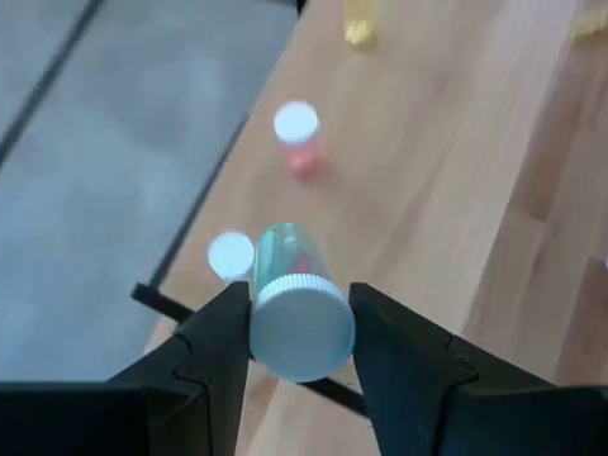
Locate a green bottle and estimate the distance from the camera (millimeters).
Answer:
(295,300), 91 millimeters

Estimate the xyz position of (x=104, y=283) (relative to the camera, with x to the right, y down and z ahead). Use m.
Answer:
(-0.688, 0.190, 1.355)

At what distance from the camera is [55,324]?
1.324m

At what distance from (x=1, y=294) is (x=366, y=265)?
5.180 ft

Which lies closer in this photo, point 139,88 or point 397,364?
point 397,364

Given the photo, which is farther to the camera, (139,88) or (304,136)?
(139,88)

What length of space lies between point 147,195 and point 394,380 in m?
1.483

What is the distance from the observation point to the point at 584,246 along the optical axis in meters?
0.413

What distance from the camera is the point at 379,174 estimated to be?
0.296m

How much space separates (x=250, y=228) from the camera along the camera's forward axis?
291 millimetres

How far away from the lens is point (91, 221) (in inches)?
56.04

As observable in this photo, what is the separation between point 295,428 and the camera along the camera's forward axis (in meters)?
0.337

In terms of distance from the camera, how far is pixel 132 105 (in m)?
1.541

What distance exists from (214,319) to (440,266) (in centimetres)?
22.2

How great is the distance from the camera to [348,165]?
300 mm

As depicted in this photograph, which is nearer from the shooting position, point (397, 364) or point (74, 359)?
point (397, 364)

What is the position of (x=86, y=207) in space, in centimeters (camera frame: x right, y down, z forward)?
(-79.8, -7.7, 143.9)

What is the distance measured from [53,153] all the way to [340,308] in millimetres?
1750
